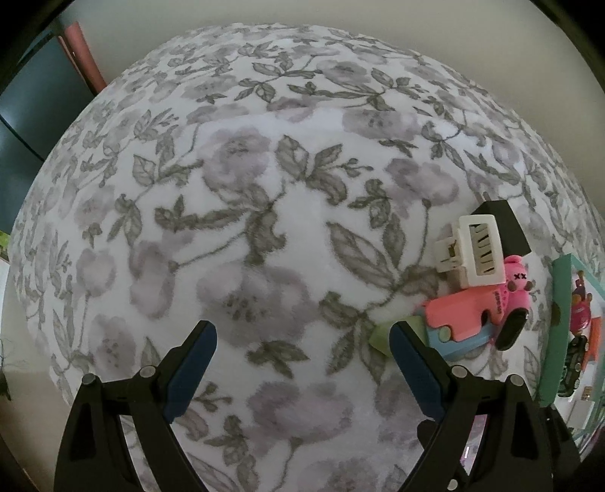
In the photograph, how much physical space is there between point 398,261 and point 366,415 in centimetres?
10.5

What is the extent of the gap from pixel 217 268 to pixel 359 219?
4.00 inches

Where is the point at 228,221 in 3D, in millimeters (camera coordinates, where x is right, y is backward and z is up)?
(-52, -157, 27)

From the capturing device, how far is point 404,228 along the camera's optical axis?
0.507ft

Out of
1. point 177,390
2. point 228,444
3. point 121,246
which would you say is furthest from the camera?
point 121,246

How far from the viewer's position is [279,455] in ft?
0.37

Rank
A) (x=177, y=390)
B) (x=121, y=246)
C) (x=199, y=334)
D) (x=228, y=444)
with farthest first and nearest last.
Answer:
(x=121, y=246), (x=228, y=444), (x=199, y=334), (x=177, y=390)

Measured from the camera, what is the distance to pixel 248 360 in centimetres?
13.2

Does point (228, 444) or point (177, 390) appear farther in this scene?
point (228, 444)

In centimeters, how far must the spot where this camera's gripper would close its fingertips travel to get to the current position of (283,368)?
3.3

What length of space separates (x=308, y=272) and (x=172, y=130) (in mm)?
202

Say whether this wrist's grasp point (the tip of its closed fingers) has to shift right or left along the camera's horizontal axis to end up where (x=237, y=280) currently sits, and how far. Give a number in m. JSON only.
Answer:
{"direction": "left", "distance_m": 0.041}

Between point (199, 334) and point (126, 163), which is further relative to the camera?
point (126, 163)

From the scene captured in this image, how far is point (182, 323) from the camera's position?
138mm

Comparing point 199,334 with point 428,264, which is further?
point 428,264

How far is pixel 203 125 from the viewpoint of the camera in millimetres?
185

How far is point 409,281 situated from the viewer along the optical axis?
0.14 meters

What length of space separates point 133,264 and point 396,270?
19.6 centimetres

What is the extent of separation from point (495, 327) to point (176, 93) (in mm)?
407

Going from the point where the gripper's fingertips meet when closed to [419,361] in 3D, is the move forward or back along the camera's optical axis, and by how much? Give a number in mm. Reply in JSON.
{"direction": "back", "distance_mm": 53}

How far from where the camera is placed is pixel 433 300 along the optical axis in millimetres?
126

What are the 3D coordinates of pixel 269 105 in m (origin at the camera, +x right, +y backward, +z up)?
(-0.032, -0.192, 0.152)

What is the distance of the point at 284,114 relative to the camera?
0.581ft

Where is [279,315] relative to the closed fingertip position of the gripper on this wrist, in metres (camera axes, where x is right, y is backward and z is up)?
(-0.014, -0.009, 0.001)

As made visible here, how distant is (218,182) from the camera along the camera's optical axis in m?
0.17

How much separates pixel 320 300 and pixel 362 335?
0.113 ft

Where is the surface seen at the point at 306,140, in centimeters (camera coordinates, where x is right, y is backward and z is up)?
(0.4, -17.6, 10.0)
